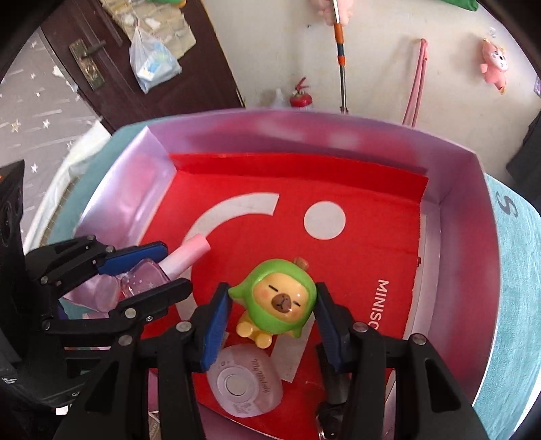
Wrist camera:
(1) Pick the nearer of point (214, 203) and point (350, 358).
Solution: Point (350, 358).
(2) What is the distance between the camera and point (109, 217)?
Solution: 6.8 inches.
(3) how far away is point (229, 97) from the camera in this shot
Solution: 42.0 inches.
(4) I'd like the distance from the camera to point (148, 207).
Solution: 8.4 inches.
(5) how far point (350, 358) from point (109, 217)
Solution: 9.5 inches.
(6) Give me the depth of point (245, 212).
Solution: 6.9 inches.
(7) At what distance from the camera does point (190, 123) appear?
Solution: 6.4 inches.
